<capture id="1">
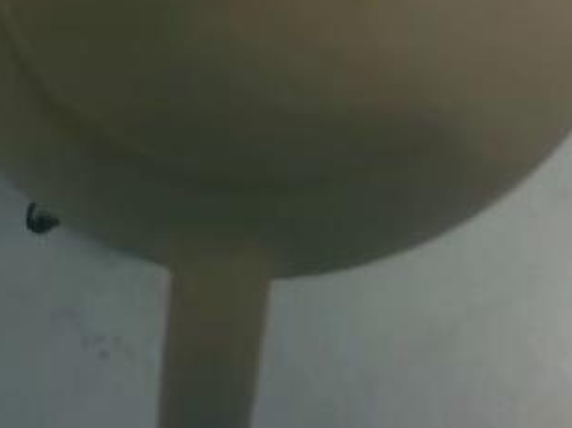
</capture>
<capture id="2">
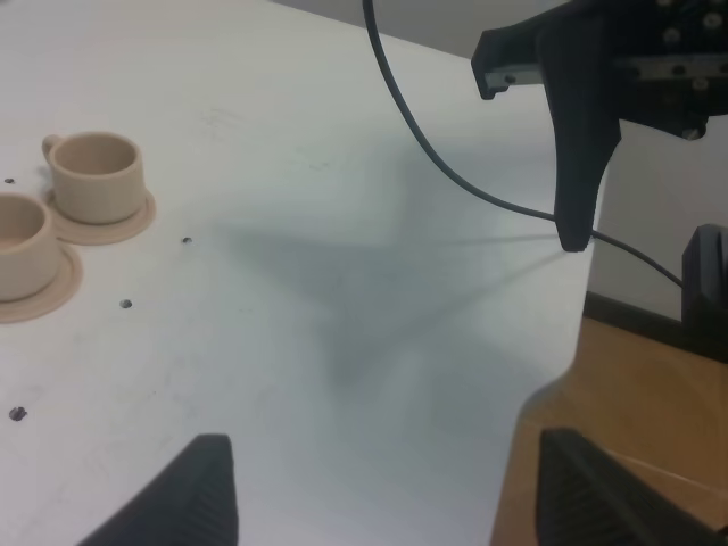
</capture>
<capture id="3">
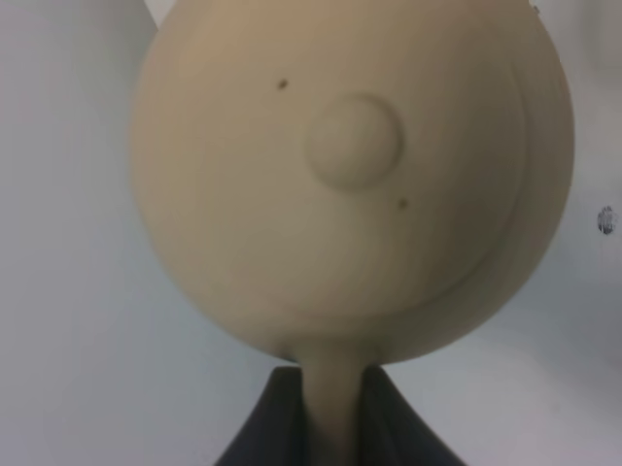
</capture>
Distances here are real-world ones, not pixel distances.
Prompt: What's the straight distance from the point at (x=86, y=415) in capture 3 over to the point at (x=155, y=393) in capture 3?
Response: 4.1 cm.

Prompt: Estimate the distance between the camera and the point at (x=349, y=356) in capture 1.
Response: 24.3 cm.

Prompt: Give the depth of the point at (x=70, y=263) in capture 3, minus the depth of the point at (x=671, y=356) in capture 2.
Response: -121.6 cm.

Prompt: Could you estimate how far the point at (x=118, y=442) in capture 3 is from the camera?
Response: 35.9 cm.

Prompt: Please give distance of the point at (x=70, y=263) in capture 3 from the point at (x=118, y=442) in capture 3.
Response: 11.2 cm.

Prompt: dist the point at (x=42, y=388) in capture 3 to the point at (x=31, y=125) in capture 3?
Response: 14.9 cm.

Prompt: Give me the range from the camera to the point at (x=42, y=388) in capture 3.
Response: 33.8 cm.

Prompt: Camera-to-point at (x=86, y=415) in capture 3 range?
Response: 35.1 cm.

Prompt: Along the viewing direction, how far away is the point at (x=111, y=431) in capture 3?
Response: 35.7 cm.

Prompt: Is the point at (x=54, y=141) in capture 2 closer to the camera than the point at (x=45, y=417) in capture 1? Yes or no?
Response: No.

